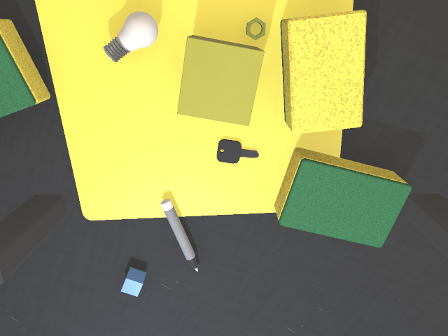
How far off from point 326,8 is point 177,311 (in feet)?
1.233

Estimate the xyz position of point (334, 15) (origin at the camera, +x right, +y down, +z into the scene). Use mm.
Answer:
(86, -119, 274)

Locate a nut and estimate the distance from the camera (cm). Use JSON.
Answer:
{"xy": [262, 28], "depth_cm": 30.6}

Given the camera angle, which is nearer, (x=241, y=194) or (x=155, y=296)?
(x=241, y=194)

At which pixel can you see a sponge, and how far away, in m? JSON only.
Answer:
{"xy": [323, 71], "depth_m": 0.289}

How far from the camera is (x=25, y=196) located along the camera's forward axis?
37.5 centimetres

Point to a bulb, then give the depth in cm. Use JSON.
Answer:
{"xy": [133, 36], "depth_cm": 28.9}

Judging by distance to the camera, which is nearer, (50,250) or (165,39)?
(165,39)

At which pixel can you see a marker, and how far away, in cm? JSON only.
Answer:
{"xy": [179, 232], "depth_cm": 38.0}

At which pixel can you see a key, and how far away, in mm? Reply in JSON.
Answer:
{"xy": [233, 152], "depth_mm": 354}

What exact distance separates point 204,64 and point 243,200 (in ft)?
0.535

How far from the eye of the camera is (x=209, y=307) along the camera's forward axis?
1.428 ft

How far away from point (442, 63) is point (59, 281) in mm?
472

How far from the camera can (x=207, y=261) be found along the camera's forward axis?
41.0 cm

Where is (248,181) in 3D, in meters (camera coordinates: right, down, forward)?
(0.026, 0.014, 0.370)

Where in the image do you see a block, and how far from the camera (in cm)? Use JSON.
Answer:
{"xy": [219, 80], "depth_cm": 27.2}

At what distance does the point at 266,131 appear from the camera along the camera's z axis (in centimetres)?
35.0

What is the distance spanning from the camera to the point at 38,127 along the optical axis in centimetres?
34.7

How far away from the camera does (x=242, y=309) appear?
43.7 centimetres

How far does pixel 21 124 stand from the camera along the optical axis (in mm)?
345

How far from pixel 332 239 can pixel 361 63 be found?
0.663 ft

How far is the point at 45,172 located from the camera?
14.37 inches

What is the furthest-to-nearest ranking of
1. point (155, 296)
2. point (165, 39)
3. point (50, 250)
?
point (155, 296) → point (50, 250) → point (165, 39)
